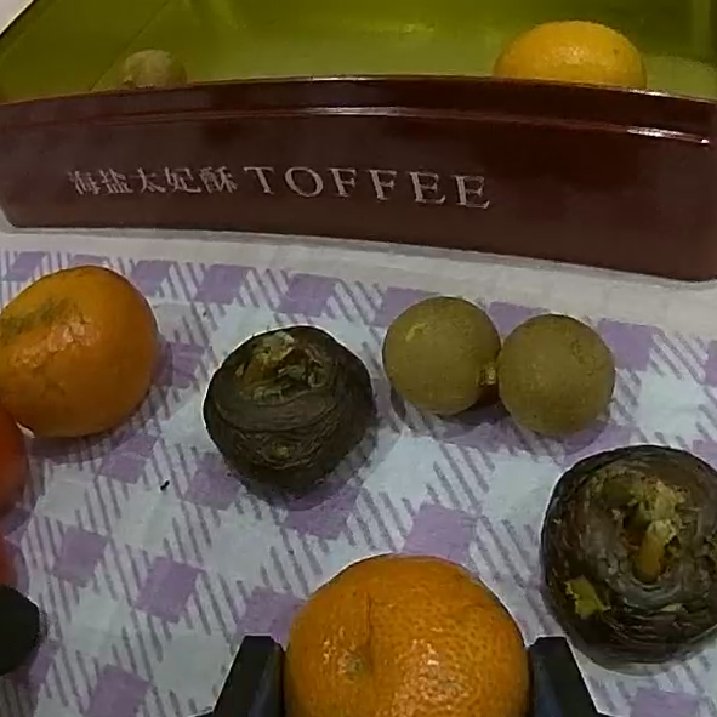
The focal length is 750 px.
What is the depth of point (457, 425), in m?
0.157
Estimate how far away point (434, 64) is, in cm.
21.8
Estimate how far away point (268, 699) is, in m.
0.104
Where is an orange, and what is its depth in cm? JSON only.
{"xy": [403, 658], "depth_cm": 10.2}
